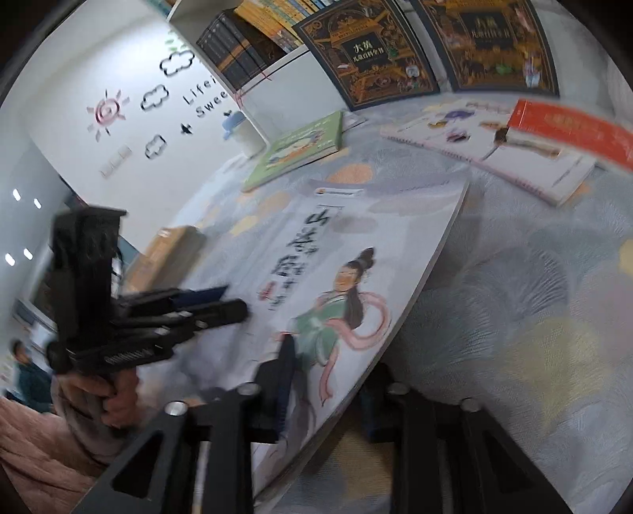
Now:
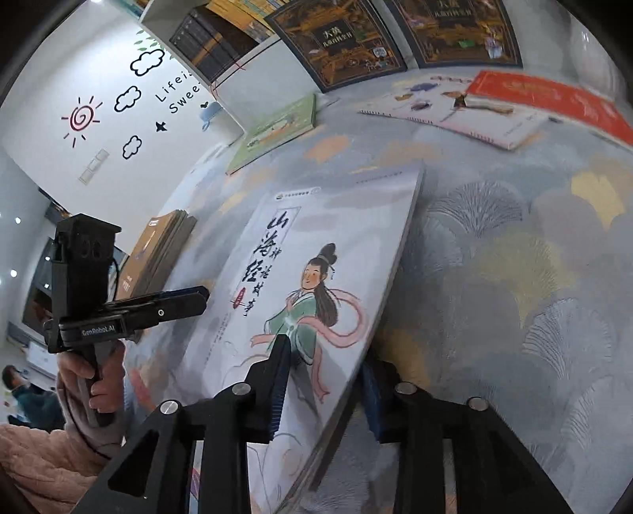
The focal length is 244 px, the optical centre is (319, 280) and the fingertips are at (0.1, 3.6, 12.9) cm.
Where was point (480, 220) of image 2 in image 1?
[522, 301]
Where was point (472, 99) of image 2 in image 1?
[514, 135]
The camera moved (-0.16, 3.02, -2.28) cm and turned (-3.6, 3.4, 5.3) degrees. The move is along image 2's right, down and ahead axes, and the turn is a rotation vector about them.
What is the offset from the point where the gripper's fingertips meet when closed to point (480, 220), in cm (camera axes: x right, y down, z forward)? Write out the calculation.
Same point in image 1: (522, 301)
Lens distortion: too large to triangulate
Estimated depth ≈ 11.4 cm
Right of the camera ≈ 9.2 cm
Down from the camera ≈ -3.4 cm
From the fingertips = (right, down, depth) − fingertips = (9.2, -3.4, 11.4) − (0.1, 3.6, 12.9) = (9.1, -7.0, -1.5) cm
Would the fingertips close on that exact spot? no
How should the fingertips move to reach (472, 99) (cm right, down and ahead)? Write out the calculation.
Same point in image 1: (514, 135)
Lens distortion: too large to triangulate
Estimated depth ≈ 15.6 cm
Right of the camera ≈ 15.4 cm
Down from the camera ≈ -18.1 cm
From the fingertips = (right, down, depth) − fingertips = (15.4, -18.1, 15.6) − (0.1, 3.6, 12.9) = (15.3, -21.7, 2.7) cm
Would the fingertips close on that exact spot? no
